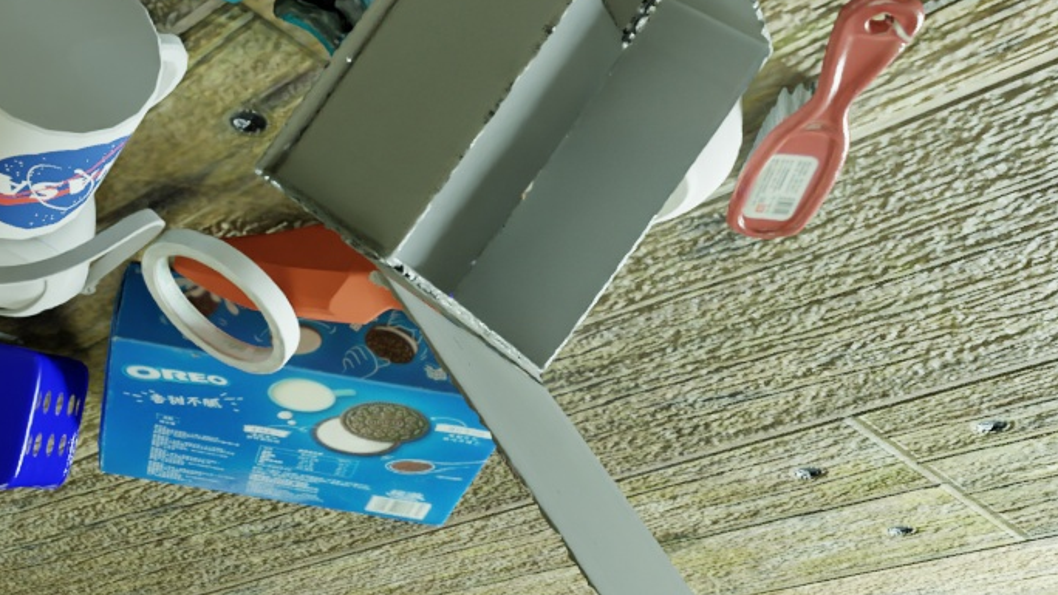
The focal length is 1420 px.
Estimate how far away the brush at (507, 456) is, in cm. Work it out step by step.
Edge pixels: (531, 182), (524, 487)
True span across the line of sight: about 14.5 cm
Span in the image = sqrt((531 - 524)^2 + (487 - 182)^2) = 305 px
Depth = focal length * true span / span in the image = 1420 * 14.5 / 305 = 67.5 cm
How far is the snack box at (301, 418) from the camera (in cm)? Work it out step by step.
Edge pixels: (105, 370), (490, 434)
True span across the line of sight: about 24.1 cm
Span in the image = sqrt((490 - 105)^2 + (434 - 370)^2) = 390 px
Depth = focal length * true span / span in the image = 1420 * 24.1 / 390 = 87.7 cm
